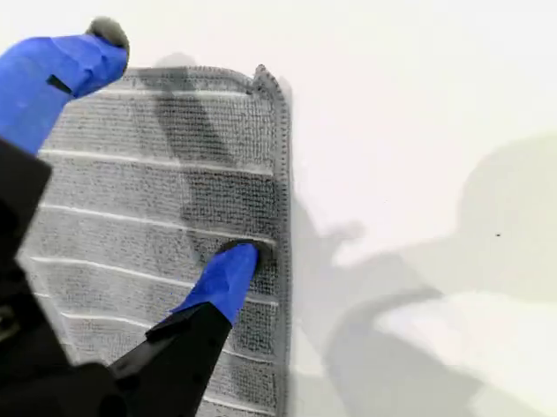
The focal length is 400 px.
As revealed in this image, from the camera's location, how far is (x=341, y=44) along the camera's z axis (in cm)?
12.4

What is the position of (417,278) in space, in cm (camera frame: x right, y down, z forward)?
(4.7, 2.4, 13.5)

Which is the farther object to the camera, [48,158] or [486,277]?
[48,158]

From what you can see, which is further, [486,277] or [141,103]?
[141,103]

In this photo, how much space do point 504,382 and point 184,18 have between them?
16.7 cm

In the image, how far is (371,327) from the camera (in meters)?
0.15

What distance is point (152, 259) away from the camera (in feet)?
0.59

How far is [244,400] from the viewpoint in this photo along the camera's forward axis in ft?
0.60

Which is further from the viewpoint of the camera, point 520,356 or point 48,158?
point 48,158

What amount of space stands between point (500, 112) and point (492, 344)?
2.94 inches

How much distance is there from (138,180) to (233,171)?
4.8cm

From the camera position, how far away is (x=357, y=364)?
6.11 inches

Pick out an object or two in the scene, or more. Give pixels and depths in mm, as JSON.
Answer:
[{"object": "towel", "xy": [154, 191], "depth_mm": 171}]

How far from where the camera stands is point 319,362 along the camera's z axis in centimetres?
16.2

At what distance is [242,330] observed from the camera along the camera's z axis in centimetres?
17.3

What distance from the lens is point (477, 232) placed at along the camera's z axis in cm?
12.4

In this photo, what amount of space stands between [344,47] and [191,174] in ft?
0.25

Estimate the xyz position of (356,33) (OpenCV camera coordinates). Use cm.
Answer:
(2.3, -5.3, 12.1)
